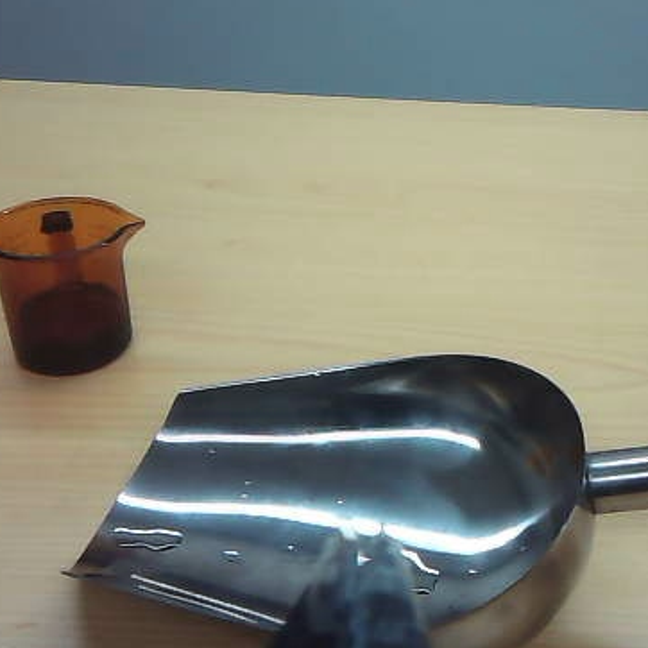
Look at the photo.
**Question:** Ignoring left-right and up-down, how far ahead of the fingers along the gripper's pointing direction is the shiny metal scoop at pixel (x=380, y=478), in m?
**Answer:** 0.14 m

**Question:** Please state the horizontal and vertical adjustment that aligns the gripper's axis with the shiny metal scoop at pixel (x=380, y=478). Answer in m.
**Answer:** left 0.02 m, down 0.15 m

